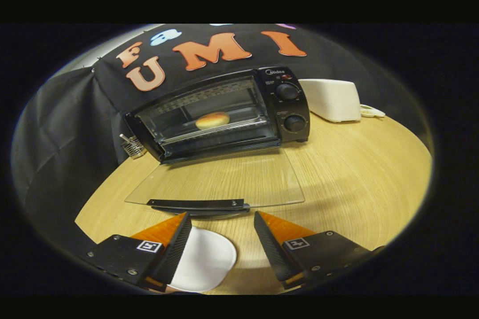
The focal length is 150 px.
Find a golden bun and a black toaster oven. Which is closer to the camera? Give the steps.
Golden bun: at (216, 118), depth ≈ 30.0 cm
Black toaster oven: at (166, 122), depth ≈ 34.5 cm
Compare the depths: 30.0 < 34.5
Answer: golden bun
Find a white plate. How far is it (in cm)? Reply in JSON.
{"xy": [208, 259], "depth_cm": 13.7}
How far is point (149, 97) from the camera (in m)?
0.771
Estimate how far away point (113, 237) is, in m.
0.068
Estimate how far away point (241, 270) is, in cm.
11.9
